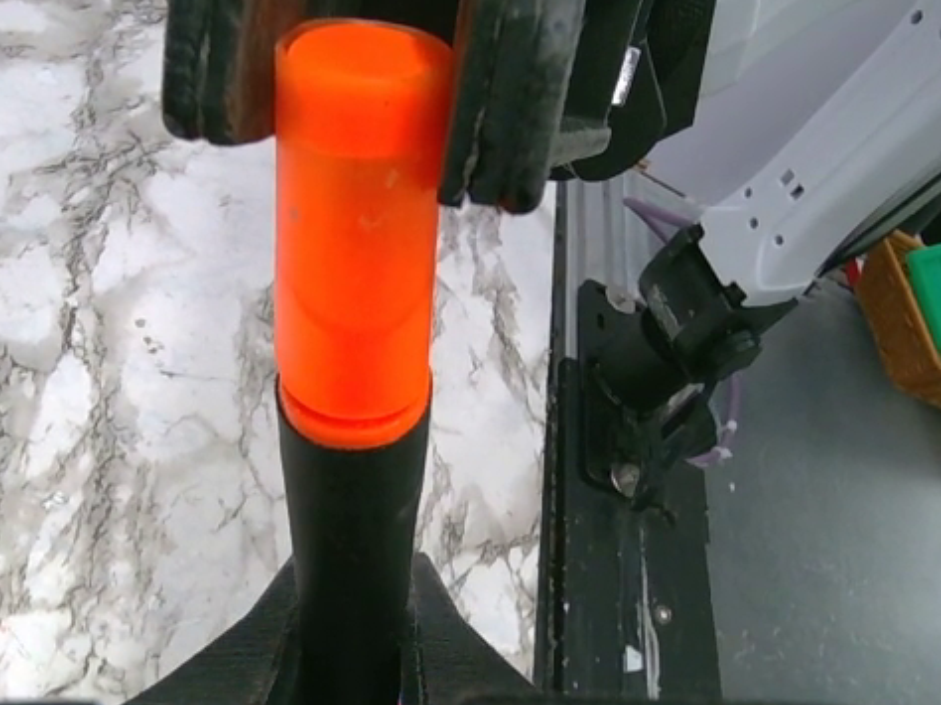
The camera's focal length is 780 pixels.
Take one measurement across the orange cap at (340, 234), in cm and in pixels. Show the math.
Actual size ≈ 1.3 cm
Edges: (276, 234), (435, 234)
Size in the image = 435 - 276 = 159 px
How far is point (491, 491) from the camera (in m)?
0.499
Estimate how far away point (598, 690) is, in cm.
46.4
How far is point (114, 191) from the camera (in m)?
0.476
